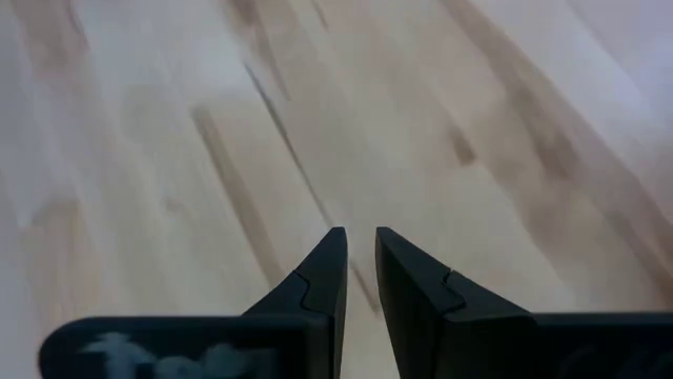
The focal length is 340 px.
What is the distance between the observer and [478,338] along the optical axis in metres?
0.051

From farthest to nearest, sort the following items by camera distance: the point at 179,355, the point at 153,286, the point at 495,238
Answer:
1. the point at 153,286
2. the point at 495,238
3. the point at 179,355

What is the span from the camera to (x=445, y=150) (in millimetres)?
183

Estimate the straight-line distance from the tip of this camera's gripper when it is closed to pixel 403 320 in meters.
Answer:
0.030

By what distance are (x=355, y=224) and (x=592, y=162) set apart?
0.406ft

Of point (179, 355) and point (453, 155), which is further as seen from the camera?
point (453, 155)

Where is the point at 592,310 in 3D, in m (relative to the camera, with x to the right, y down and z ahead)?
(0.122, 0.058, 0.160)

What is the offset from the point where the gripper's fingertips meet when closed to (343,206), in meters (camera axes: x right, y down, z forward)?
(-0.006, -0.008, 0.076)

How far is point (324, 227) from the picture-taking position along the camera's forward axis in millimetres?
185

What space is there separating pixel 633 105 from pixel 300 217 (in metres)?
0.182

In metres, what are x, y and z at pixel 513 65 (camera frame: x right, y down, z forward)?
(0.098, -0.066, 0.186)

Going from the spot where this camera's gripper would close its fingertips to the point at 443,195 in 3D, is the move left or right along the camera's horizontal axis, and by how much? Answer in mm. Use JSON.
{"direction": "right", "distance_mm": 46}

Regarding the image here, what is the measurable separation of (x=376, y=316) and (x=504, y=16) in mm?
179

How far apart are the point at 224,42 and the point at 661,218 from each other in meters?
0.255

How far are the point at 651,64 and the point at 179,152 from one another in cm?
26.3

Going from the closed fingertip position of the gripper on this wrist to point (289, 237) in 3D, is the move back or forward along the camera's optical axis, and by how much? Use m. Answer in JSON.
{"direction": "forward", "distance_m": 0.078}

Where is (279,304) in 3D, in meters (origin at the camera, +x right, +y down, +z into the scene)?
(-0.010, 0.021, 0.061)

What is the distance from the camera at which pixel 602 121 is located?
17.4 centimetres

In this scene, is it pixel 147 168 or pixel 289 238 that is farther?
pixel 147 168

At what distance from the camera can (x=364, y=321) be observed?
0.569 ft

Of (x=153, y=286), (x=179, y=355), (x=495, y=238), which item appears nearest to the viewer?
(x=179, y=355)

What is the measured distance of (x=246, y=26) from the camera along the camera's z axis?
0.705ft

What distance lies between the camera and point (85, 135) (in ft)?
0.715

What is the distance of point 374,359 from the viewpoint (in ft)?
0.556

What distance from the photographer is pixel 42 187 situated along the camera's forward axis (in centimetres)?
21.5

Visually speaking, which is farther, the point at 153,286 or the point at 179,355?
the point at 153,286
